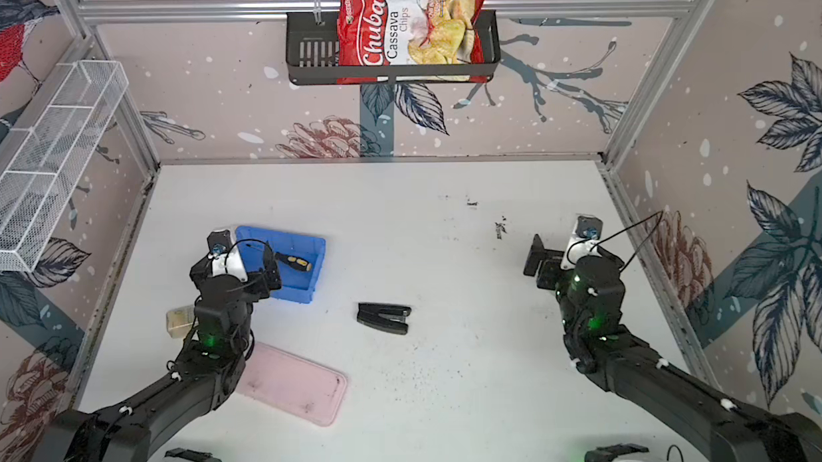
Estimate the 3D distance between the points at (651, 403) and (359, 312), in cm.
50.9
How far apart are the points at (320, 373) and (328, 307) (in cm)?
14.2
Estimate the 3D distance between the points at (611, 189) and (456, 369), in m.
0.638
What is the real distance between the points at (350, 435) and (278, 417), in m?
0.130
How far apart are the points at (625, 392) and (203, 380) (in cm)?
52.5
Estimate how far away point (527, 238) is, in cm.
107.5
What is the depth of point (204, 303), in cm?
65.1
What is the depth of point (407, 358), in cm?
90.3
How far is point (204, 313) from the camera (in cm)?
64.2
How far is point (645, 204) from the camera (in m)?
1.153
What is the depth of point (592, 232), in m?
0.724
